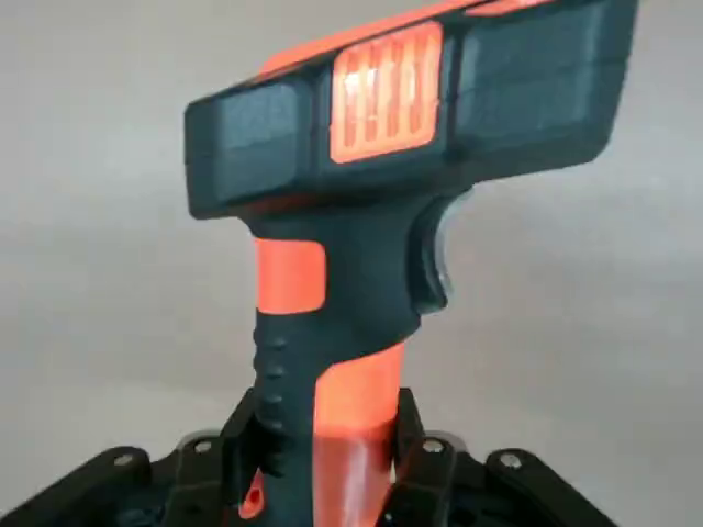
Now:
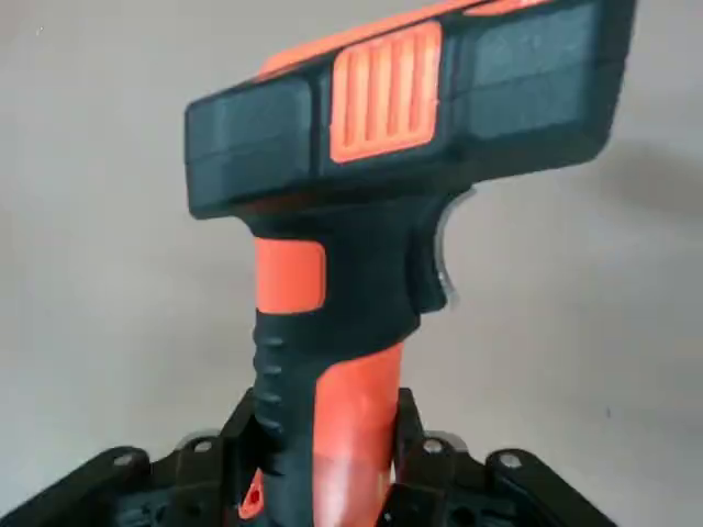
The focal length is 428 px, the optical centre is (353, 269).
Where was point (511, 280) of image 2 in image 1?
[656, 381]
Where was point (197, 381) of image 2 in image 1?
out of view
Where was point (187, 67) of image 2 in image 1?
hidden
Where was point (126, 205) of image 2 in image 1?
[140, 335]
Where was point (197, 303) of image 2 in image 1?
hidden
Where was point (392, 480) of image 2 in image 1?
moved
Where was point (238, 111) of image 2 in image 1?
moved
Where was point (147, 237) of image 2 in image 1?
[181, 374]
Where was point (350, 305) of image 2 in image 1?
moved
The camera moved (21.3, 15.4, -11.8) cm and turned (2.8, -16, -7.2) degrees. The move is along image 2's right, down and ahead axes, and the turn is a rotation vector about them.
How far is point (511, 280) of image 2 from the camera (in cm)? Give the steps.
In image 1: (656, 381)
Lens distortion: small
Without the rotation = (656, 381) rotated by (-2.8, 16, 7.2) degrees = (870, 500)
Disparity in x = 870 - 511 = 359 px
Pixels from centre = 870 - 353 = 517 px
Depth = (focal length · move right - pixels from centre · move ahead) / disparity = (428 · 21.3 - 517 · (-11.8)) / 359 = (9116.4 - (-6100.6)) / 359 = 15217 / 359 = 42.4 cm
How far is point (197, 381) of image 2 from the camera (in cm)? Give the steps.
In image 1: out of view, so can't triangulate
Depth by eye ≈ 55.4 cm
